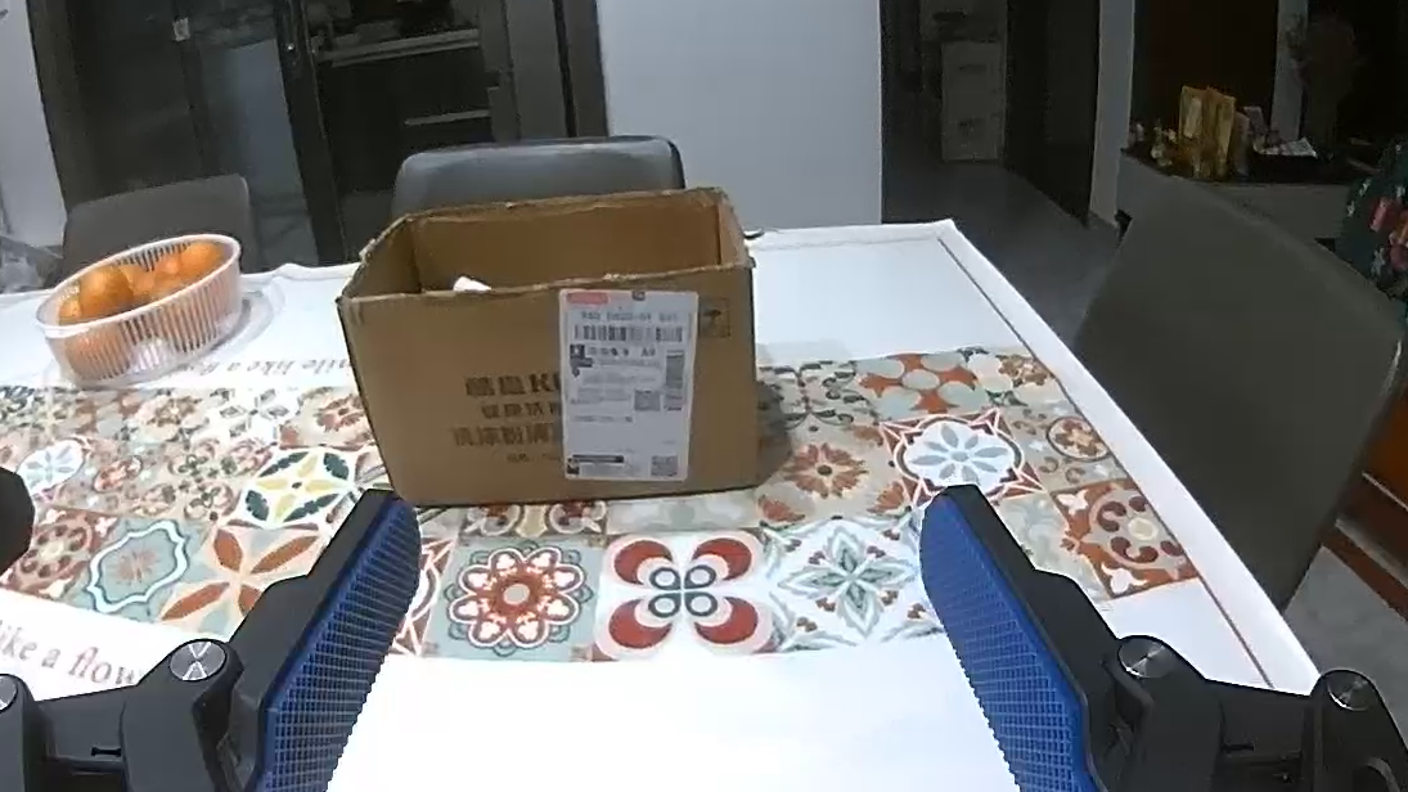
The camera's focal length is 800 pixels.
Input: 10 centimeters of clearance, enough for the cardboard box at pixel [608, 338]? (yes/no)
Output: No.
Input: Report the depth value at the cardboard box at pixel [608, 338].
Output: 42.5 centimeters.
